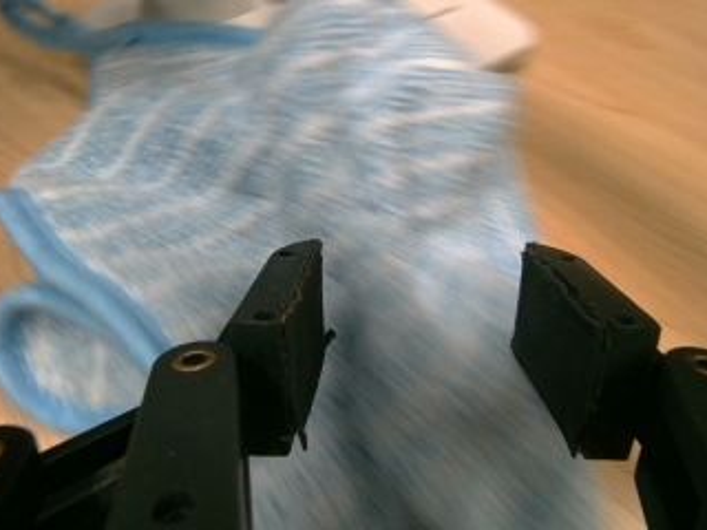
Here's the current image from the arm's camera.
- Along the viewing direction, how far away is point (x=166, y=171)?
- Point (x=166, y=171) sits 174 mm from the camera.
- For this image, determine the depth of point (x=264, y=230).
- Looking through the camera, point (x=264, y=230) is about 160 mm away.
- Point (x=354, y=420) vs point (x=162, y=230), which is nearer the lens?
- Comparing point (x=354, y=420) with point (x=162, y=230), the nearer to the camera is point (x=354, y=420).
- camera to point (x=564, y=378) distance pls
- The estimated depth of point (x=564, y=378) from the camera is 82 mm.
